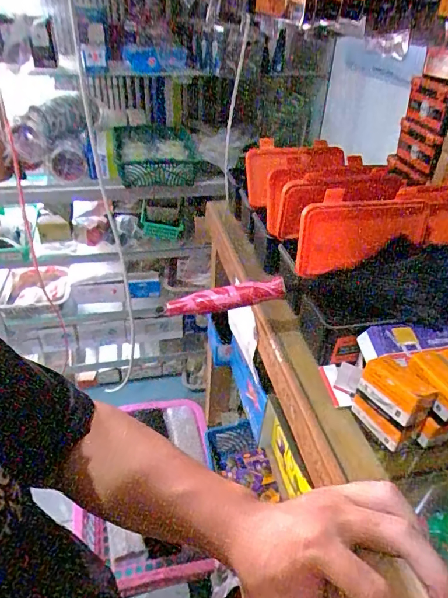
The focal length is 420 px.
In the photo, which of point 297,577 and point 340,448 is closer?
point 297,577

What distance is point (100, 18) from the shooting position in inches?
48.28

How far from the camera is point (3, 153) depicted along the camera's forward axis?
1133mm

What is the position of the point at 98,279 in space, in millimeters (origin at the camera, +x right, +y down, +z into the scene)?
(-415, -64, 1388)

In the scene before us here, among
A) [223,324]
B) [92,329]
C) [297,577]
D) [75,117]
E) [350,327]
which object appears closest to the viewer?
[297,577]

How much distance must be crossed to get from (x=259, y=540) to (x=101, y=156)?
1176mm

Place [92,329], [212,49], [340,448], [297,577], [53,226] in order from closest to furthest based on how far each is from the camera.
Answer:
[297,577], [340,448], [212,49], [53,226], [92,329]

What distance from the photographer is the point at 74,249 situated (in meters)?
1.356

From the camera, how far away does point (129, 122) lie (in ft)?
4.673

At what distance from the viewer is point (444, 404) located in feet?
1.092

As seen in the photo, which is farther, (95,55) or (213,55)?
(95,55)

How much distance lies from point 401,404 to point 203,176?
97.3 cm

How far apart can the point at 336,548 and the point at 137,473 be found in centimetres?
16.6

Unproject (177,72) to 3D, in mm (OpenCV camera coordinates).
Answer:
(-134, -651, 1213)

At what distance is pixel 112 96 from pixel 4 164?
1.520 ft

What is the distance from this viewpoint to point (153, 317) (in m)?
1.565

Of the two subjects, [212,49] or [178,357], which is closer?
[212,49]

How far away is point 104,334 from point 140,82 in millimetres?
853

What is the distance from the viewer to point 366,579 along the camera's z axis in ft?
0.701

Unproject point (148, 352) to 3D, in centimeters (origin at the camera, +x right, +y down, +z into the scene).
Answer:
(-29.3, 20.7, 163.4)

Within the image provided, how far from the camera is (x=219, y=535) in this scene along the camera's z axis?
11.05 inches

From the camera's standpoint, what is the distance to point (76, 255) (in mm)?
1359

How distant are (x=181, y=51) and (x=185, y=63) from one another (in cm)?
3.3
